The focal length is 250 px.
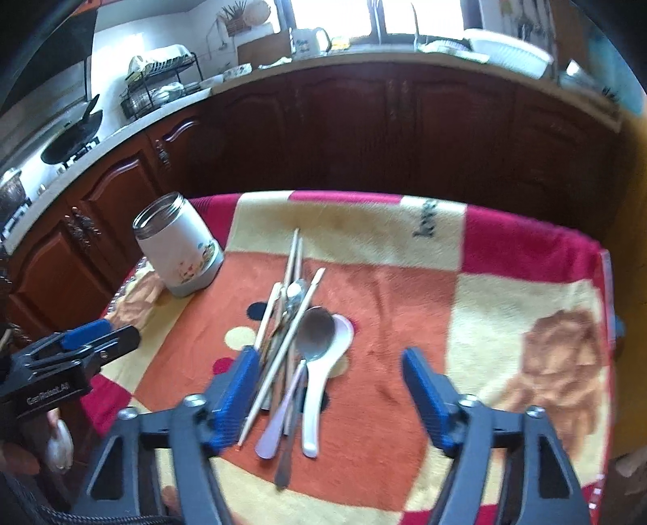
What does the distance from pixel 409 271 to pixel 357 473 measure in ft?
0.720

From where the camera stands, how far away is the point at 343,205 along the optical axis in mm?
318

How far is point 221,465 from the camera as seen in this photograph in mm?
179

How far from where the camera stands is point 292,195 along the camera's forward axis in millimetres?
347

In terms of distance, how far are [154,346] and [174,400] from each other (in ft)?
0.307

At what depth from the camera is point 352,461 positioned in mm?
174

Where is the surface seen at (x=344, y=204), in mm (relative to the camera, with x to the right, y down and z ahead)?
(25, -110, 318)

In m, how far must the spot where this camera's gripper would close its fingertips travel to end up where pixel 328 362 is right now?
0.105

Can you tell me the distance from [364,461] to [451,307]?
18.2cm

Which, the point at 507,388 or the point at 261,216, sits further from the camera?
the point at 261,216

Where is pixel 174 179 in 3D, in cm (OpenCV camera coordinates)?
(-60.8, -43.5, 80.2)

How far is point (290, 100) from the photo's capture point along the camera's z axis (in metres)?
0.764

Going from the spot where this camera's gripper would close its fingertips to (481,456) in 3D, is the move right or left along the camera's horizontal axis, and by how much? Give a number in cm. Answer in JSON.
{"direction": "right", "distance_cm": 4.0}

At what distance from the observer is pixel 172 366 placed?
257 mm

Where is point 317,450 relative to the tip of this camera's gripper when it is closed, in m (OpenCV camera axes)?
(-0.008, 0.105, 0.054)

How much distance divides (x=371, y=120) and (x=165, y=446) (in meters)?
0.976

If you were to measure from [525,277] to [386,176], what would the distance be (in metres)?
0.806

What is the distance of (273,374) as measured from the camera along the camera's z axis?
0.226m

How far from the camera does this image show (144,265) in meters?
0.412

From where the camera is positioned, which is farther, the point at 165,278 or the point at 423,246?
the point at 165,278

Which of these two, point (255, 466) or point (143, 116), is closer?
point (255, 466)

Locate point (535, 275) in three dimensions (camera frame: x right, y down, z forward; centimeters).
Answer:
(25.9, -1.5, 22.8)

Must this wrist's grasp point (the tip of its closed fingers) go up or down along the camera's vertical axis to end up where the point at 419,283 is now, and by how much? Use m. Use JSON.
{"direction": "up", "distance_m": 0.041}

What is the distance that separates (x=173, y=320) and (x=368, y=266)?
0.276 m

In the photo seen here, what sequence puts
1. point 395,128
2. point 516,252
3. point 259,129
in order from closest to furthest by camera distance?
1. point 516,252
2. point 395,128
3. point 259,129

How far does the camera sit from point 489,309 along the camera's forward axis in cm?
23.7

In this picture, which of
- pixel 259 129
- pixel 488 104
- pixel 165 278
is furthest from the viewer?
pixel 259 129
